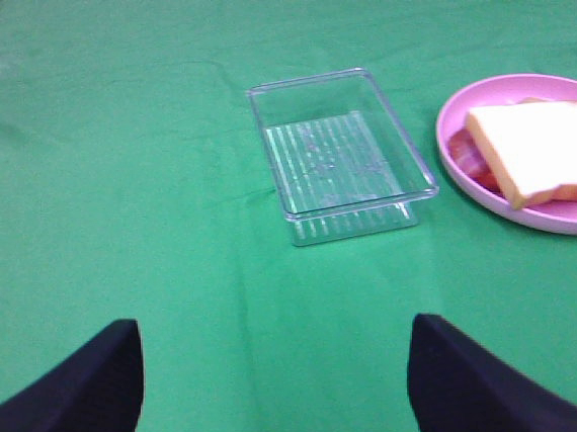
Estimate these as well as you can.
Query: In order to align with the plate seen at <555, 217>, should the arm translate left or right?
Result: Right
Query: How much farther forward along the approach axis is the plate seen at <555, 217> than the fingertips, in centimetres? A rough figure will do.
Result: 29 centimetres
